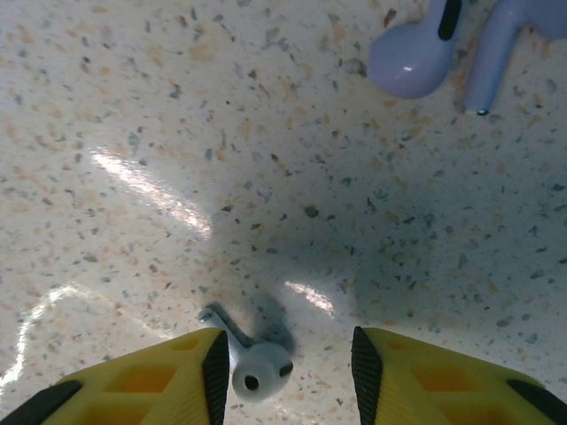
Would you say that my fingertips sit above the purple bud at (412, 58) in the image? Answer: No.
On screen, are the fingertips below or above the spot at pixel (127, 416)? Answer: The fingertips appear above the spot at pixel (127, 416) in the shot.
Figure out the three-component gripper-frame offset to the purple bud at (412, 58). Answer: Move 2.3 cm right, 7.0 cm up and 0.6 cm forward.
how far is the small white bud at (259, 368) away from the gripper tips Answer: The fingertips are 1.4 cm from the small white bud at (259, 368).
